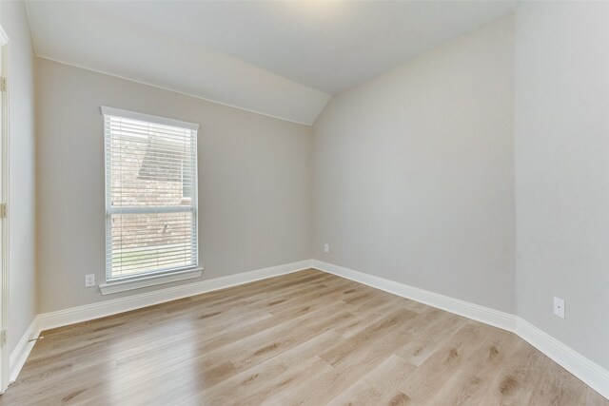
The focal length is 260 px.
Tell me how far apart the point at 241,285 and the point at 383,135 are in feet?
8.79

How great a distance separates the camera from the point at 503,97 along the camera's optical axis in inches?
88.7

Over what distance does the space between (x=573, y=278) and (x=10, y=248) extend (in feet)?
12.1

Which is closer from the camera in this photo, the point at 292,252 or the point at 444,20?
the point at 444,20

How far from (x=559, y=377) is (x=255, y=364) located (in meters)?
1.97

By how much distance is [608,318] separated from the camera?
151 cm

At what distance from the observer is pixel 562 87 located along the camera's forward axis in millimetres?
1803

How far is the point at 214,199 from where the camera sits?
3238 mm

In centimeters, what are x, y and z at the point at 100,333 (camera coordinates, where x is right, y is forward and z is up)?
(-174, 220, -111)

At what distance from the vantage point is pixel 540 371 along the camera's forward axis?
1.69 m

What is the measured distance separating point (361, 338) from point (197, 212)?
225 centimetres

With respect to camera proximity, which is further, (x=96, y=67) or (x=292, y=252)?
(x=292, y=252)

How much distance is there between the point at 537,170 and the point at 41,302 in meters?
4.26

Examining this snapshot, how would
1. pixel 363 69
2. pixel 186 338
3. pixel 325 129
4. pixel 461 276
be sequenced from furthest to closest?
pixel 325 129
pixel 363 69
pixel 461 276
pixel 186 338

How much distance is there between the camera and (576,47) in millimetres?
1707

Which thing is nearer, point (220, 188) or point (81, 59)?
point (81, 59)

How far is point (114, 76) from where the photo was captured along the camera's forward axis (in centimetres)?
256

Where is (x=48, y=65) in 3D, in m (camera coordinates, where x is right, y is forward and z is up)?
(-2.26, 2.27, 1.22)

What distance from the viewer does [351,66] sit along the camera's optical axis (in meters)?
3.03

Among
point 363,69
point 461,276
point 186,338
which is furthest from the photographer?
point 363,69

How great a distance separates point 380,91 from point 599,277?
265 cm

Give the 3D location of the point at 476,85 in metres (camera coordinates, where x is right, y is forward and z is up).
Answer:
(1.62, 2.42, 1.11)

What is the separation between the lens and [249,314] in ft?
8.41
